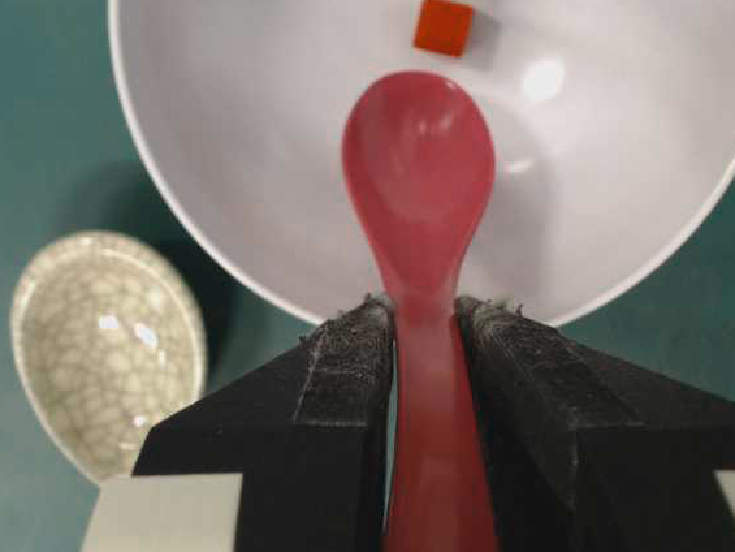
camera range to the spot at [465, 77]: 246mm.
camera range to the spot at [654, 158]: 212mm.
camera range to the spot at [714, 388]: 274mm.
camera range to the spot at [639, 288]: 268mm.
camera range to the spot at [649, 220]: 205mm.
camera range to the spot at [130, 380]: 288mm.
